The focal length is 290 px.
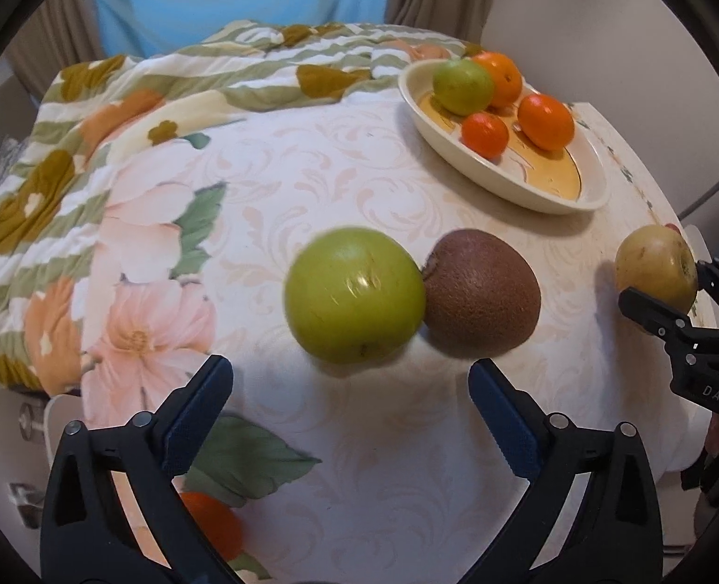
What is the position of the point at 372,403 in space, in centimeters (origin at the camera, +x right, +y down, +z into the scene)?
(0.6, 5.0, 12.2)

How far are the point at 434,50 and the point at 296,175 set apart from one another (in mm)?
842

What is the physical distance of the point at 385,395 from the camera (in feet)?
0.406

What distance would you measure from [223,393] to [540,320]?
0.167 metres

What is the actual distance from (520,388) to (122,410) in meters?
0.209

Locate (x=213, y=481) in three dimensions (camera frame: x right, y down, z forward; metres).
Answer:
(-0.067, 0.089, 0.099)

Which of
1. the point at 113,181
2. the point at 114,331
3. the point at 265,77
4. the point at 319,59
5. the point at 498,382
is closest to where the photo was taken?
the point at 498,382

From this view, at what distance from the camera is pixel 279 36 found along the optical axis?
2.060 feet

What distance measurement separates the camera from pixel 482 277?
106 mm

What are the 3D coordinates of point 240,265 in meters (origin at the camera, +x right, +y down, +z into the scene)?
(-0.063, -0.014, 0.142)

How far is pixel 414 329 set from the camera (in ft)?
0.352

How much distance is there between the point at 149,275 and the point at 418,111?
0.633ft

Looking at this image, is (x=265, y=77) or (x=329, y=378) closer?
(x=329, y=378)

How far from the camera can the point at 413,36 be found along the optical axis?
74.1 centimetres

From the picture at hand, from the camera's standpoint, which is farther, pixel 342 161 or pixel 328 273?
pixel 342 161

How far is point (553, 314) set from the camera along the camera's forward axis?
14.6 centimetres

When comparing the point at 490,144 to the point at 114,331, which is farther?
the point at 490,144

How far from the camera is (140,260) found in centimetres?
13.7

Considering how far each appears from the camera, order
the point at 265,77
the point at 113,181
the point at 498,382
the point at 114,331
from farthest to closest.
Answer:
the point at 265,77 → the point at 113,181 → the point at 114,331 → the point at 498,382

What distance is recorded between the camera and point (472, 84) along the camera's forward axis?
169mm

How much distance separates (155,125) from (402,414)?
631mm

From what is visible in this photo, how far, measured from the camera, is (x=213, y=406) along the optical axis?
9.1 centimetres

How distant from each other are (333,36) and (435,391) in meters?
1.016
